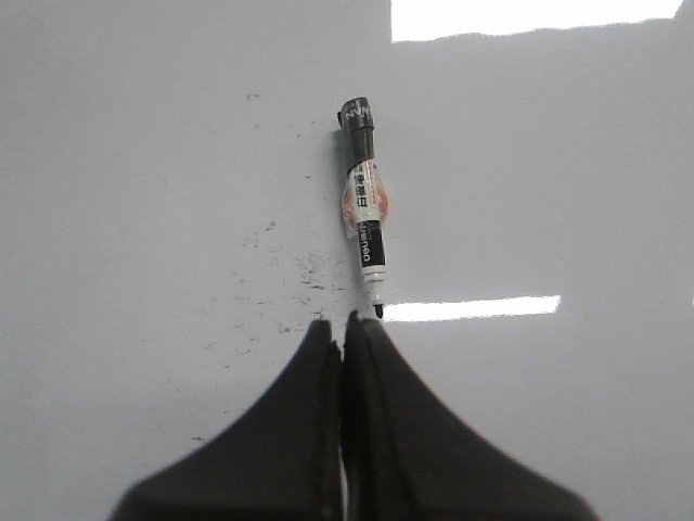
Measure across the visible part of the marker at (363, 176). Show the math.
Real size ≈ 12.4 cm
Edge pixels: (359, 98), (370, 297)
Size in the image = √((370 - 359)² + (297 - 98)²) = 199 px
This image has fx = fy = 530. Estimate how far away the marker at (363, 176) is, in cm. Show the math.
Depth = focal length · real size / size in the image = 530 · 12.4 / 199 = 33.0 cm
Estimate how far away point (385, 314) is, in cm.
33.4
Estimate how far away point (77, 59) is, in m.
0.37
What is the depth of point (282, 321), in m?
0.33
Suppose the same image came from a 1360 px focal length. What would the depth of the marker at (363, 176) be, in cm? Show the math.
Depth = focal length · real size / size in the image = 1360 · 12.4 / 199 = 84.7 cm
